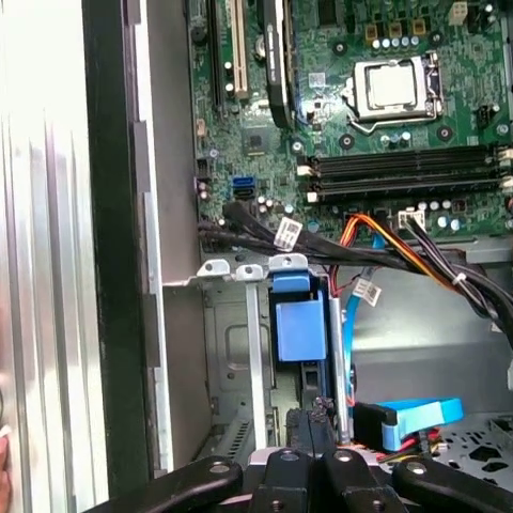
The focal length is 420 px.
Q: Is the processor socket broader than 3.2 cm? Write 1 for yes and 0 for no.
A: 1
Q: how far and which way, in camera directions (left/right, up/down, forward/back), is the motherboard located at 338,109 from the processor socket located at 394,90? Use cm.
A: Left: 4.3 cm / down: 1.3 cm / forward: 0.7 cm.
